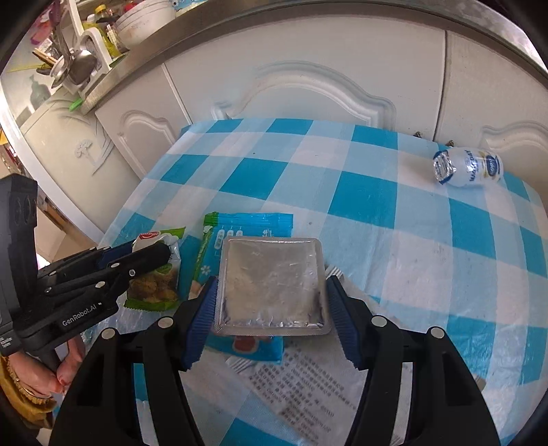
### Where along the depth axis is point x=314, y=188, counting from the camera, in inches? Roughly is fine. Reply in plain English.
Point x=314, y=188 sits 7 in from the camera.

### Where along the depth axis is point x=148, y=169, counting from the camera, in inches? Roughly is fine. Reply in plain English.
Point x=148, y=169 sits 22 in from the camera.

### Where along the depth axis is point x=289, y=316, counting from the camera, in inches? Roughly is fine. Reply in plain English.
Point x=289, y=316 sits 4 in from the camera.

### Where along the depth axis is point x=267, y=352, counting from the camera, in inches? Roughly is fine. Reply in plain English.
Point x=267, y=352 sits 4 in from the camera.

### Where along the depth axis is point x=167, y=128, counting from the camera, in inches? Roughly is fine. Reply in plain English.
Point x=167, y=128 sits 15 in from the camera.

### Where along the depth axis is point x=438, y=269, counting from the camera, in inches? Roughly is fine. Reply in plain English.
Point x=438, y=269 sits 5 in from the camera.

